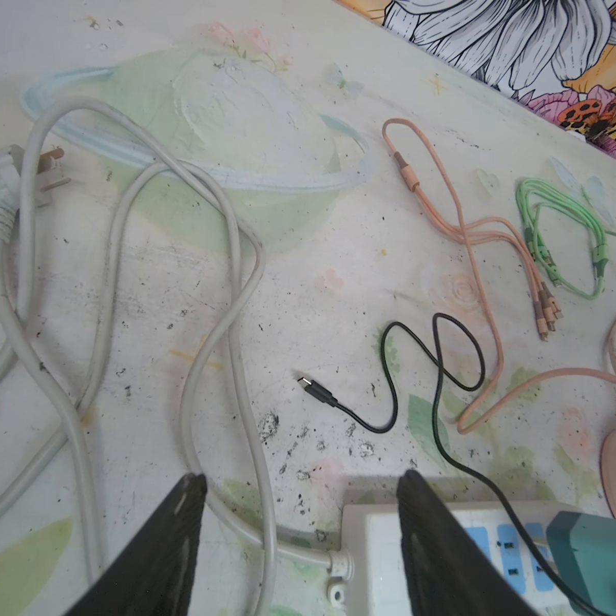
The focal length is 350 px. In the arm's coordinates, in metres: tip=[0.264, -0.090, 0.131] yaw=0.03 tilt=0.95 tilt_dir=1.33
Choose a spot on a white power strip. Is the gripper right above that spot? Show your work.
White power strip: pixel (374, 593)
Going straight down, the gripper lands at: (223, 482)
Gap right in the picture ≈ 0.077 m
Gap up in the picture ≈ -0.048 m
Picture right, in the arm's axes = (cos(yaw), sin(yaw)) = (cos(0.03), sin(0.03)) = (1.000, 0.030)
Picture up, in the arm's axes = (-sin(yaw), cos(yaw)) = (-0.030, 1.000)
Move = gap right × picture right + gap up × picture up = 0.077 × (1.000, 0.030) + (-0.048) × (-0.030, 1.000) = (0.078, -0.046) m
Target = tip + move = (0.264, -0.090) + (0.078, -0.046) = (0.342, -0.136) m
Distance to move = √(0.078² + (-0.046)²) = 0.091 m
Lined up (within 0.02 m)? 0.091 ≥ 0.02, so no
